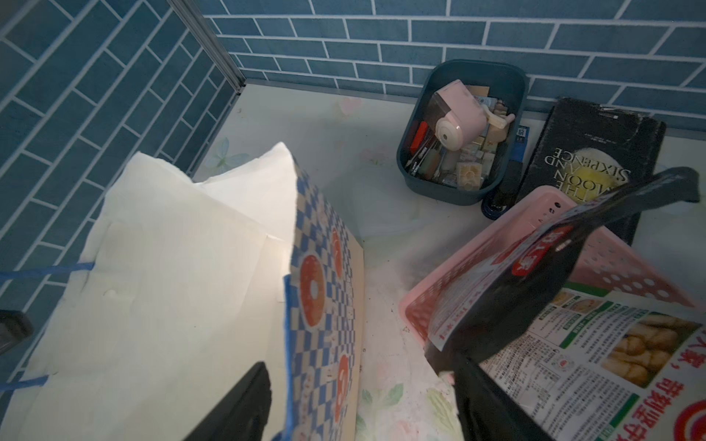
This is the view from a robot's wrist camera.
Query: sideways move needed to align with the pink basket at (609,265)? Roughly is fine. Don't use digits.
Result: right thirty-one centimetres
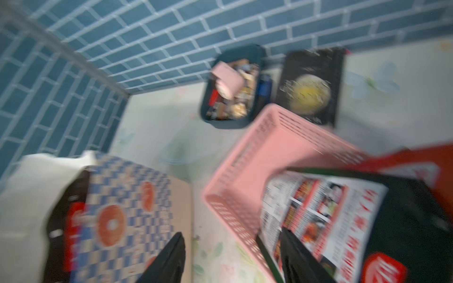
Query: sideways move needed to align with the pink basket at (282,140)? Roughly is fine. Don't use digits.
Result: right thirteen centimetres
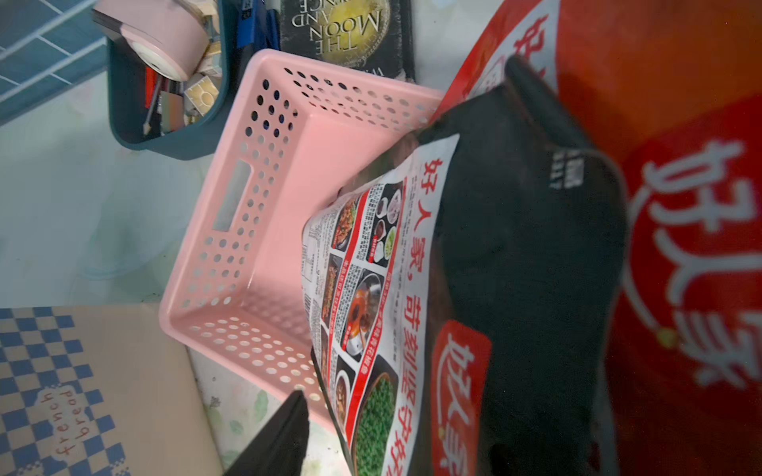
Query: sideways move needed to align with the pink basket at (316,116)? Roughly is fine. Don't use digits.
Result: left eight centimetres
